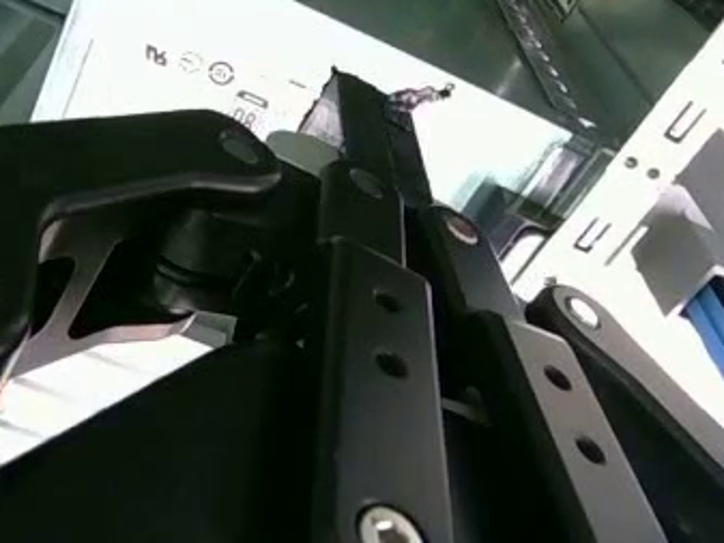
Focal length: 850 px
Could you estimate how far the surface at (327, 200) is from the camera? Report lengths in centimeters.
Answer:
11.3
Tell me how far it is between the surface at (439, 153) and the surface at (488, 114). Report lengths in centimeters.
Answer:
1.7
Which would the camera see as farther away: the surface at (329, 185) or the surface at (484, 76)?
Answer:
surface at (484, 76)
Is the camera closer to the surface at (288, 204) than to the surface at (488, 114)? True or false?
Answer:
True
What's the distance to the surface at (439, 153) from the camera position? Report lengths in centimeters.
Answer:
22.9
